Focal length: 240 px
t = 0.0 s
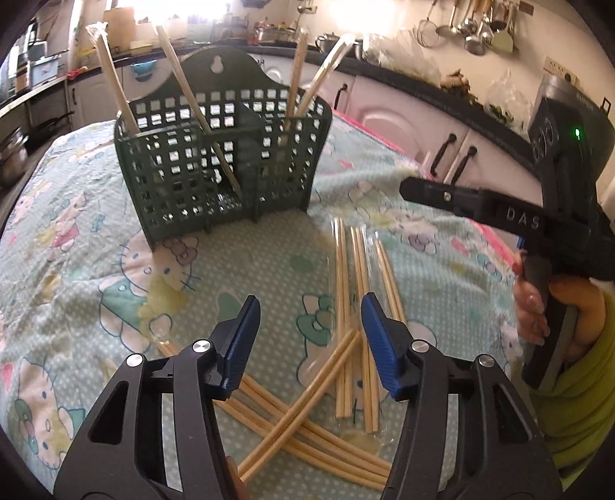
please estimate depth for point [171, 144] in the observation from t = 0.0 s 0.140 m.
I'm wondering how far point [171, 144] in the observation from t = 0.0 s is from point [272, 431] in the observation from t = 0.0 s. 0.202 m.
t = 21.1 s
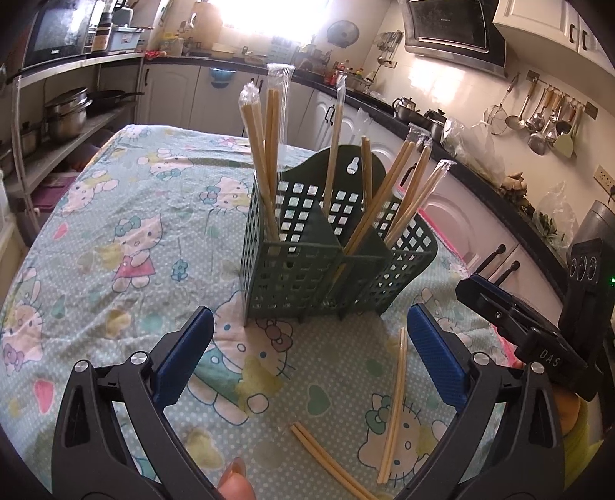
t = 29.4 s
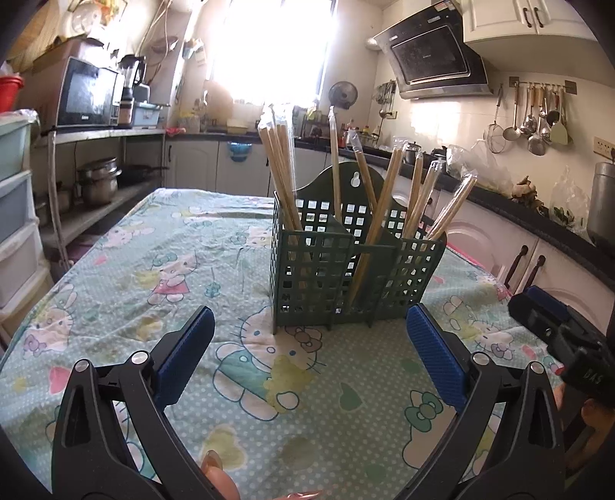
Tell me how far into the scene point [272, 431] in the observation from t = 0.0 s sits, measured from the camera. 0.109 m.
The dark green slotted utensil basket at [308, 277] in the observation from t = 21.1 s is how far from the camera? 0.191 m.
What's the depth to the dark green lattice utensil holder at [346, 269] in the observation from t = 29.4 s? 0.214 m.
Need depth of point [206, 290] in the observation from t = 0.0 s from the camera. 0.170 m.
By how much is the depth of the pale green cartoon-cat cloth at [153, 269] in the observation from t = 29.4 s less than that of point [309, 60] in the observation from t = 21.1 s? 1.338 m.
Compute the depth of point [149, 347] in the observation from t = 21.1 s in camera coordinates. 0.158 m.
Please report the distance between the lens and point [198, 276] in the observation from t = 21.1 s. 0.233 m.
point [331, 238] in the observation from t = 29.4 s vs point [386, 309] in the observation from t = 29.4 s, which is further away Point [386, 309] in the observation from t = 29.4 s.
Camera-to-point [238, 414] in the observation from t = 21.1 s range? 0.148 m.
